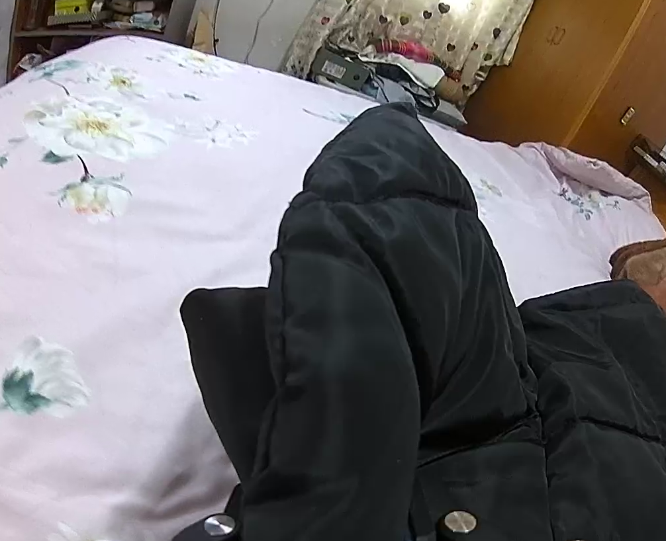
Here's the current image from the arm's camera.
Q1. Quick one: depth of the point at (228, 470)?
(A) 20.8 inches
(B) 13.6 inches
(C) 8.8 inches
A1. (C) 8.8 inches

Q2. Compare the depth of the pink floral bedspread at pixel (12, 228) and the point at (551, 183); which is closer to the camera?
(A) the pink floral bedspread at pixel (12, 228)
(B) the point at (551, 183)
A2. (A) the pink floral bedspread at pixel (12, 228)

Q3. Which is farther from the spot the photo was taken from, the point at (565, 172) or the point at (134, 65)?
(A) the point at (134, 65)
(B) the point at (565, 172)
A3. (B) the point at (565, 172)

Q4. Could you estimate how far the point at (115, 370) is from the camera?
(A) 9.5 inches
(B) 6.6 inches
A4. (A) 9.5 inches

Q5. Find the real distance, not the image one, between the pink floral bedspread at pixel (12, 228) and the point at (134, 65).
(A) 43.1 inches
(B) 22.2 inches
A5. (B) 22.2 inches

Q6. distance from the point at (301, 40) to the point at (565, 172)?
(A) 47.6 inches
(B) 67.4 inches
A6. (A) 47.6 inches

Q7. Is the camera more than 40 inches away from the point at (321, 38)?
(A) Yes
(B) No
A7. (A) Yes

Q8. please estimate depth for the point at (301, 40)
(A) 15.4 inches
(B) 63.3 inches
(C) 31.2 inches
A8. (B) 63.3 inches

